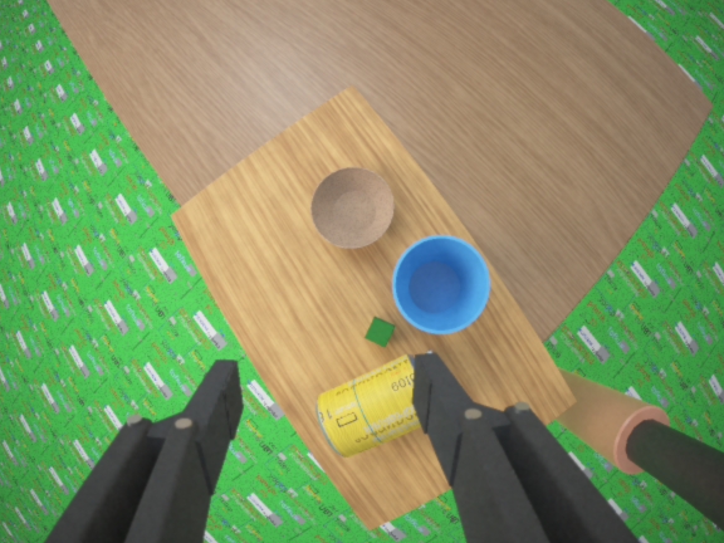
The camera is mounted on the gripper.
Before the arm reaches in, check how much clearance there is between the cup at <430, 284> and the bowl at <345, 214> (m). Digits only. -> 0.041
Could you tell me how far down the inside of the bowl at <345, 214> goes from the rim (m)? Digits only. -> 0.026
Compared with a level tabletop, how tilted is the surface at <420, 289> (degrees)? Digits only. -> 0
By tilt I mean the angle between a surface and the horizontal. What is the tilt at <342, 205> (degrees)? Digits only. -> 1
